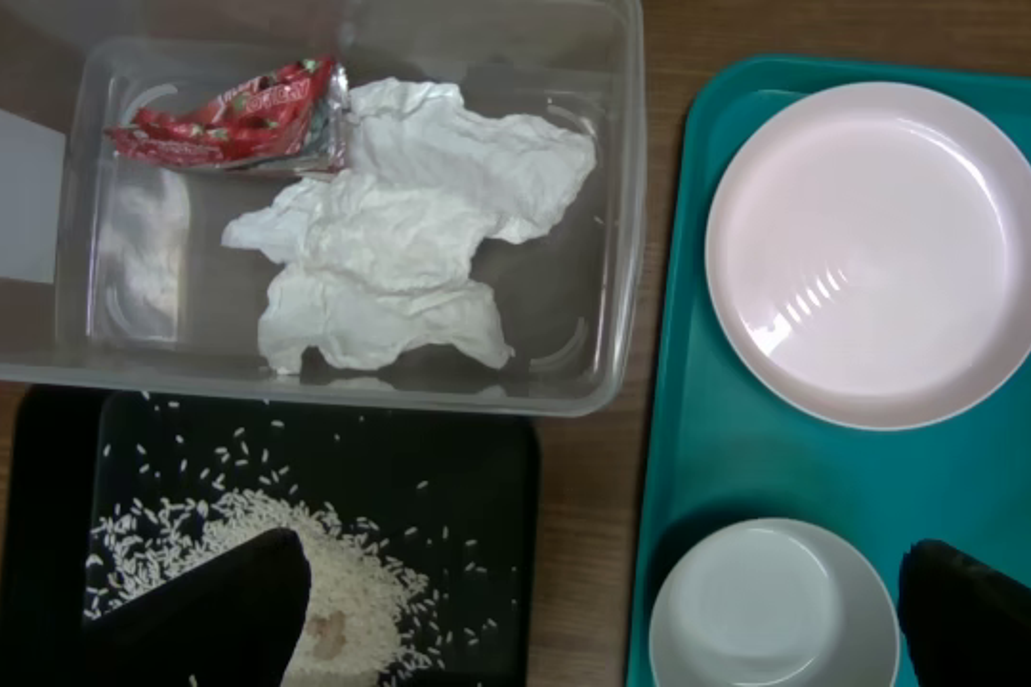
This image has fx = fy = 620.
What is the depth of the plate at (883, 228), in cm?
33.4
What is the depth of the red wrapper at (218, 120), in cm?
34.2
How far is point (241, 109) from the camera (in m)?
0.32
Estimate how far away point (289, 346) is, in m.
0.32
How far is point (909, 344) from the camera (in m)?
0.35
